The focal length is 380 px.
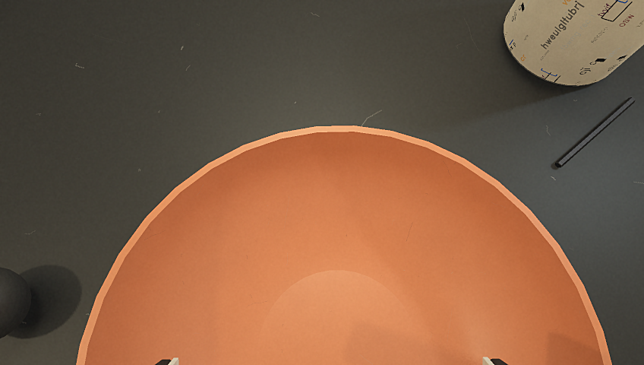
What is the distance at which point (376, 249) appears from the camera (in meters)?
0.20

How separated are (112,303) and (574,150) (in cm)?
24.6

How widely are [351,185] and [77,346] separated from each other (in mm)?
154

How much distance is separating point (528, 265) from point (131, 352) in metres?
0.17

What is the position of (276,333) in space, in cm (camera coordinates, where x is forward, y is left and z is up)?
(18.3, 2.2, -7.3)

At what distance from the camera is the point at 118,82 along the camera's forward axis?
23.7cm

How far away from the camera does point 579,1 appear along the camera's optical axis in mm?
187

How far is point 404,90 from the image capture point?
0.24 metres

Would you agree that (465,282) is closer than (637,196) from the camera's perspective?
Yes

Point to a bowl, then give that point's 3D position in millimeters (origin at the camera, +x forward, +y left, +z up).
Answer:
[342, 265], at (194, -10, -42)

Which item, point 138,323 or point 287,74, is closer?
point 138,323

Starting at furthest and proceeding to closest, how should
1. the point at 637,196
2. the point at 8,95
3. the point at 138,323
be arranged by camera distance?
the point at 8,95, the point at 637,196, the point at 138,323

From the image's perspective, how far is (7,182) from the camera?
0.698ft

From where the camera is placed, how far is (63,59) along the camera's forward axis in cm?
24.2

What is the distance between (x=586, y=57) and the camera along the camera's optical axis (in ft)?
0.69

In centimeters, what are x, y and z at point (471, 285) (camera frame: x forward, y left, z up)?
(17.9, -7.1, -4.9)

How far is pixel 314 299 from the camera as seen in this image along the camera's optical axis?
0.617 ft

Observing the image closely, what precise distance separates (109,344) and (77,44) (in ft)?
0.65
